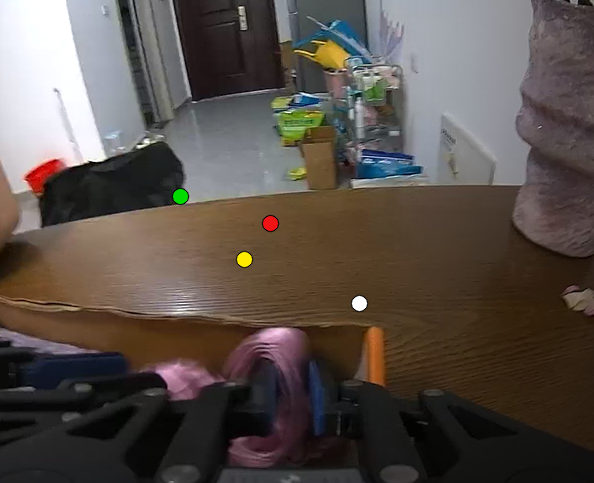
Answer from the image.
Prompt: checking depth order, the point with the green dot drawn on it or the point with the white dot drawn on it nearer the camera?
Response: The point with the white dot drawn on it.

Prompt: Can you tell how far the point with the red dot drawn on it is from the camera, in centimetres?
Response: 39.1 cm.

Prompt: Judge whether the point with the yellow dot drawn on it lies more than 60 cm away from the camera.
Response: No.

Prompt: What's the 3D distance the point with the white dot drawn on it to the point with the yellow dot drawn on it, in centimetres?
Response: 11.9 cm.

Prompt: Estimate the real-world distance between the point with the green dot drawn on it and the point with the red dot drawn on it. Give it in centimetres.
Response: 72.2 cm.

